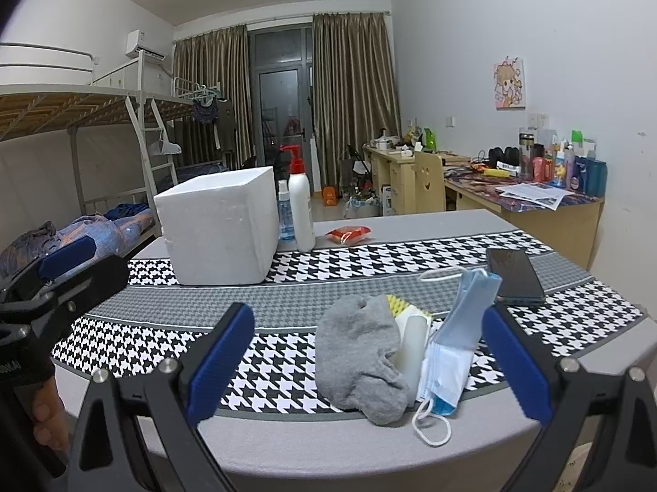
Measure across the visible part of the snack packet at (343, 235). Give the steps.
Physical size ≈ 8.8 cm
Edges: (328, 238), (370, 230)
Size in pixels = √((370 - 328)² + (238 - 230)²) = 43 px
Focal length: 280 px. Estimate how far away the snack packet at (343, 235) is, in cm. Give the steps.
Distance from the camera = focal length × physical size / size in pixels = 280 × 8.8 / 43 = 57.3 cm
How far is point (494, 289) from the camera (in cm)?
23.5
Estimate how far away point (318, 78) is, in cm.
351.0
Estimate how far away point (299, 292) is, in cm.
39.7
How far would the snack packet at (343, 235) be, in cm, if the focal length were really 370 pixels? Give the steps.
Distance from the camera = focal length × physical size / size in pixels = 370 × 8.8 / 43 = 75.7 cm
